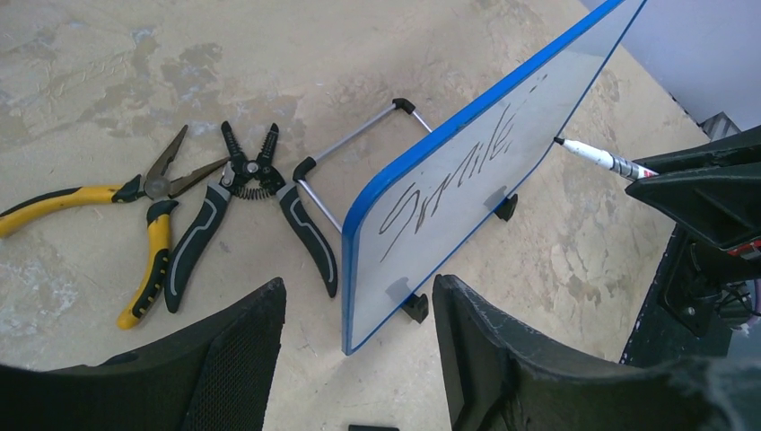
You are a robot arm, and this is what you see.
If the arm picks up the yellow-handled pliers at pixel (154, 186) and sets it down on the marker at pixel (633, 171), is its sideways motion in the image rightward?
A: no
B: yes
Answer:
B
Which way, left or right in the camera's view, would the marker at pixel (633, 171) move if kicked on the side turned away from the yellow-handled pliers at pixel (154, 186)?
A: left
B: right
Answer:
A
